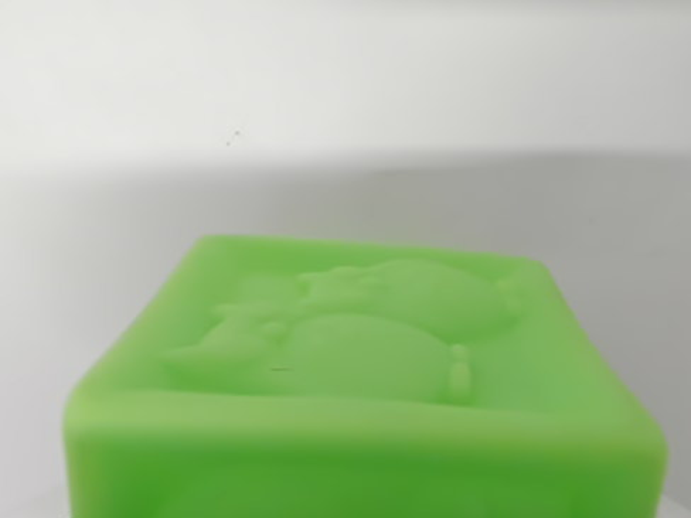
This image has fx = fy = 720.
Question: What depth does the camera see pixel column 486, row 81 at?
A. 5.3 in
B. 2.7 in
Answer: A. 5.3 in

Question: What depth does the camera see pixel column 394, row 128 at?
A. 5.5 in
B. 2.8 in
C. 10.5 in
Answer: A. 5.5 in

Question: What depth does the camera see pixel column 129, row 140 at?
A. 1.7 in
B. 3.8 in
C. 2.5 in
D. 5.6 in
Answer: D. 5.6 in

Question: What depth does the camera see pixel column 630, row 125 at?
A. 2.6 in
B. 1.3 in
C. 5.4 in
D. 0.6 in
Answer: C. 5.4 in

Question: What depth does the camera see pixel column 58, row 129 at?
A. 5.6 in
B. 9.3 in
Answer: A. 5.6 in

